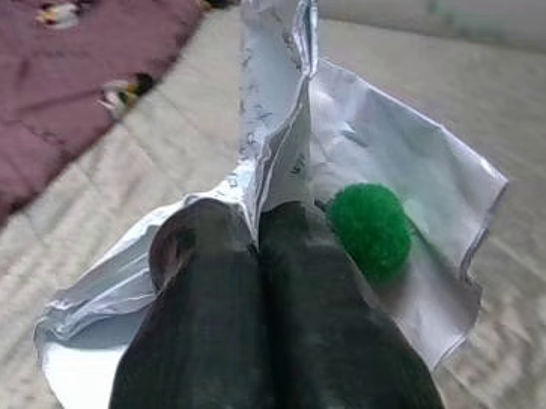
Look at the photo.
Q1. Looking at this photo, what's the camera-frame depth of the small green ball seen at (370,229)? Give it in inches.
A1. ~4.8 inches

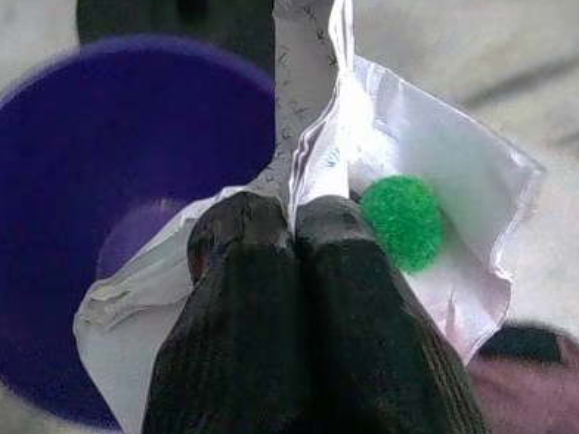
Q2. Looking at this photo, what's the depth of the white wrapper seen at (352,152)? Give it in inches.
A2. ~4.8 inches

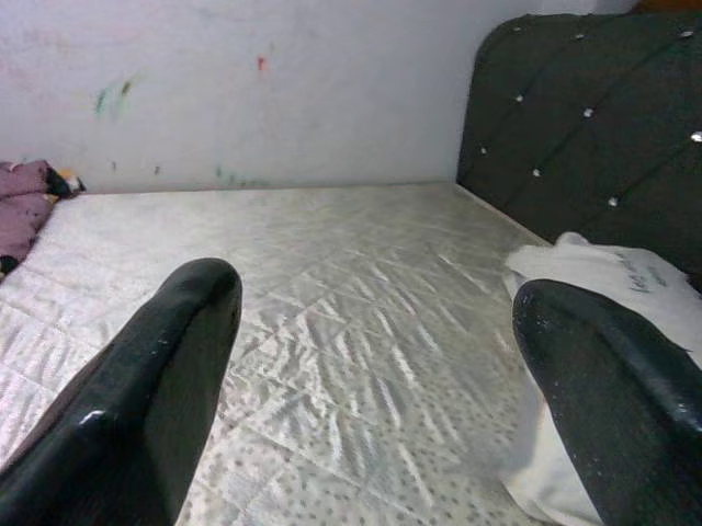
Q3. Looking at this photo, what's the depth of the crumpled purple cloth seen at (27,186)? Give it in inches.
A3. ~48.0 inches

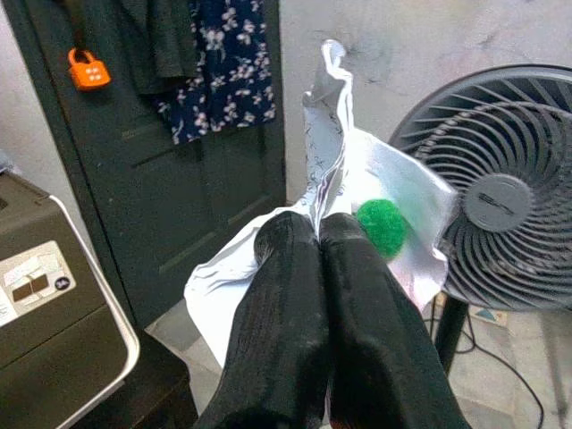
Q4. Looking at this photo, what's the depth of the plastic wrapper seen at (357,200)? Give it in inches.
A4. ~4.8 inches

